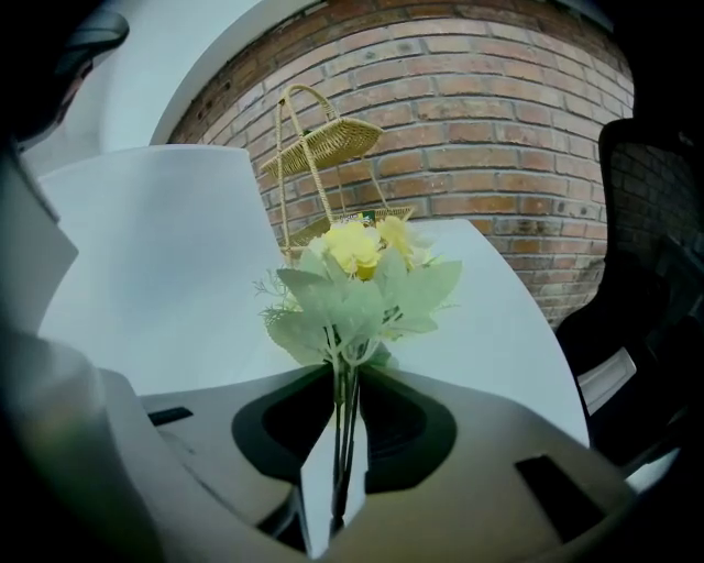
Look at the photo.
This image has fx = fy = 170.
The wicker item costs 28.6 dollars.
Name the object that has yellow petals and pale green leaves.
It is a small bunch of flowers, likely artificial.

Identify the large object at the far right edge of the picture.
It is a black chair.

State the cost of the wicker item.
The wicker item costs 28.6 dollars.

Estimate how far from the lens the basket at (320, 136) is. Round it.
17 centimetres

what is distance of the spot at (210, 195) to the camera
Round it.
13 centimetres

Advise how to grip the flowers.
Hold gently by the stems.

